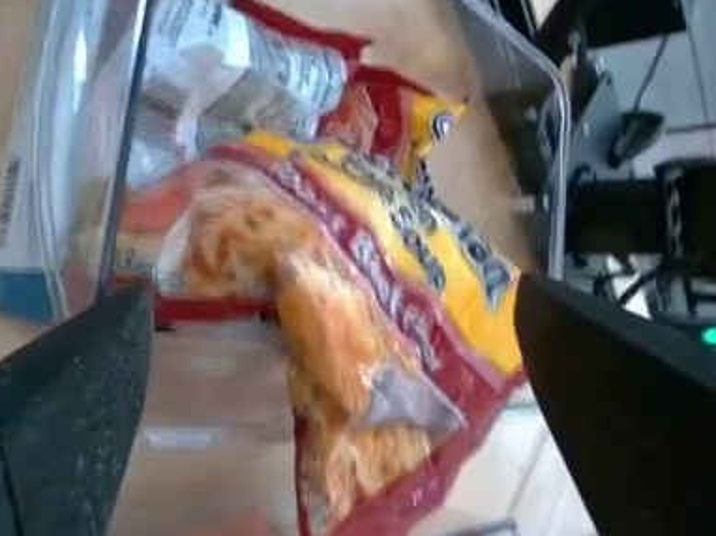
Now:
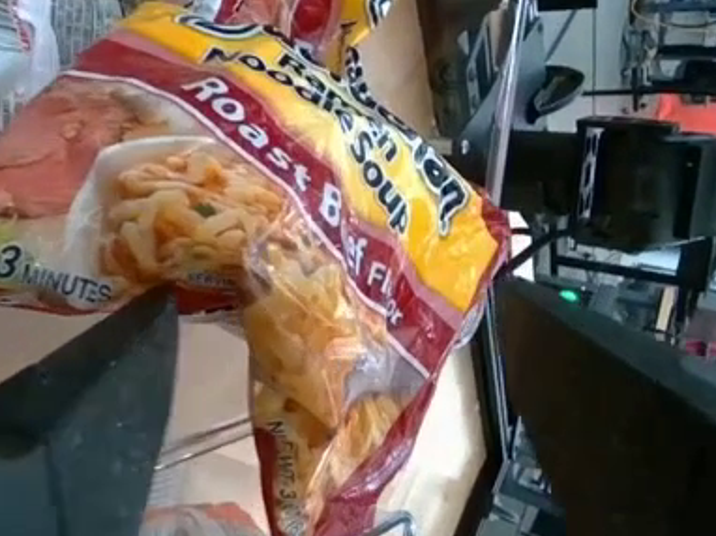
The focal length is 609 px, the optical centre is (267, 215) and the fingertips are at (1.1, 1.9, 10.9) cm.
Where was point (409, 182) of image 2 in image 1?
[448, 254]
